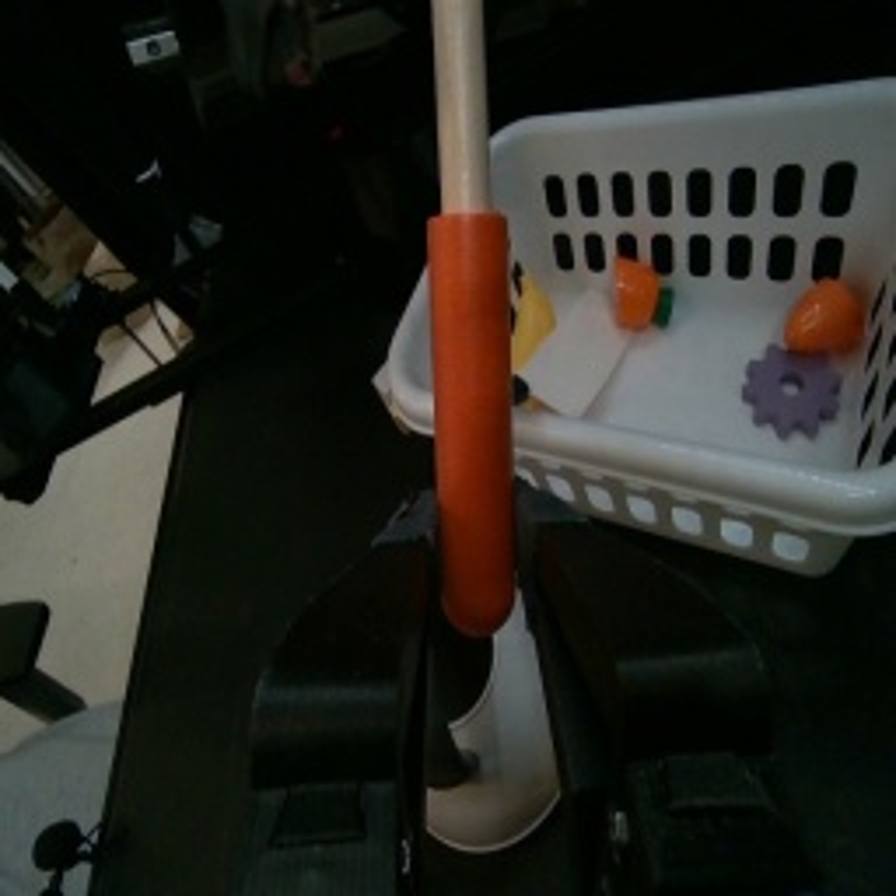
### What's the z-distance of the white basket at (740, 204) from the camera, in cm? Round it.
36 cm or so.

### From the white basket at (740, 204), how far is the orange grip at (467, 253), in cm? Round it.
32 cm

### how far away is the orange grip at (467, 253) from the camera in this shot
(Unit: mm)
The camera is 119 mm from the orange grip at (467, 253).

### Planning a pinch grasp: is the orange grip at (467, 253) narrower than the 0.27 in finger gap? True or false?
false

